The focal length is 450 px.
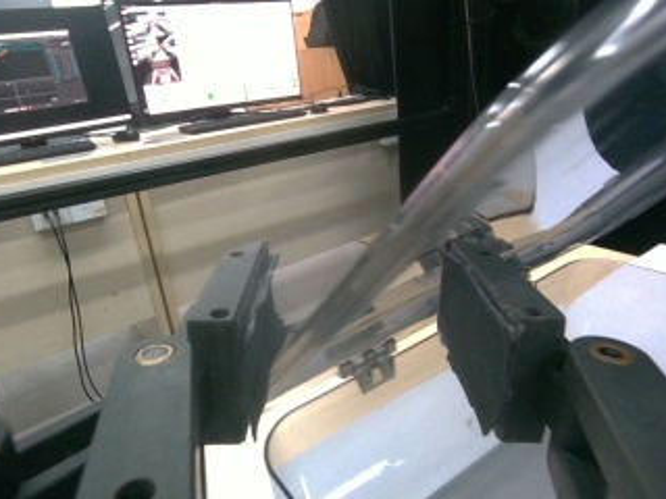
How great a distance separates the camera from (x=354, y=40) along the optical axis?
1.855 metres

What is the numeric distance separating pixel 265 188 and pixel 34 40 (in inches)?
30.97

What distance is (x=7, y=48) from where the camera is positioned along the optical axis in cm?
122.3

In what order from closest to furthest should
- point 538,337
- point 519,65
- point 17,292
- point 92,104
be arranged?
point 538,337, point 17,292, point 519,65, point 92,104

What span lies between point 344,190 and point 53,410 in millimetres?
1184

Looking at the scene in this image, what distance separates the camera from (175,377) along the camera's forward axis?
0.213 feet

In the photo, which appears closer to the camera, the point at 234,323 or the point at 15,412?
the point at 234,323

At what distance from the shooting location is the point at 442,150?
1.344 metres

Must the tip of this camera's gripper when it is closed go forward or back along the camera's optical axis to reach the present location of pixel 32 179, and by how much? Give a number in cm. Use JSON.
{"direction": "forward", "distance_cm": 77.8}

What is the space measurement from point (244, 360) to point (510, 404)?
4.6 centimetres

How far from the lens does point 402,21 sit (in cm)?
117.6

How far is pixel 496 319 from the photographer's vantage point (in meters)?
0.080

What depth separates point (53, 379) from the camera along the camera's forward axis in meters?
1.478

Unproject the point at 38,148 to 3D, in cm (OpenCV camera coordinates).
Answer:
(-88.3, -30.3, 130.0)

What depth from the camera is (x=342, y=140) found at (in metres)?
1.137

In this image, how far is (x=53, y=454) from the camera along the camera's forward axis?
2.37 inches

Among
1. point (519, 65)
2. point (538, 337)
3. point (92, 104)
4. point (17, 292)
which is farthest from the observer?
point (92, 104)

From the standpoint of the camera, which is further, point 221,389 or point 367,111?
point 367,111

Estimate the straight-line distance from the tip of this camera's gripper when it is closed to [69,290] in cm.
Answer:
125.3

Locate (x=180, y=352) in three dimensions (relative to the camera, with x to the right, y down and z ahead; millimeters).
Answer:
(-25, 17, 71)

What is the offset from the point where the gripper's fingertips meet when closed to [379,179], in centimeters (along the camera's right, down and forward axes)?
(16.9, -26.8, 158.8)

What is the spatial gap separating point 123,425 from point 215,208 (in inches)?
53.66

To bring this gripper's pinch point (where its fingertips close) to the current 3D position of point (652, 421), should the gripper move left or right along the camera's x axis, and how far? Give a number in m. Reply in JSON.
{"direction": "right", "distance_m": 0.034}

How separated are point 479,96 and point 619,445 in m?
1.370

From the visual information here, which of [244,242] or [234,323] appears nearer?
[234,323]

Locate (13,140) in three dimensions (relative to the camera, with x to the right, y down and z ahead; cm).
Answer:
(-95.7, -32.8, 129.4)

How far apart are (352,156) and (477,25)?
56.2 cm
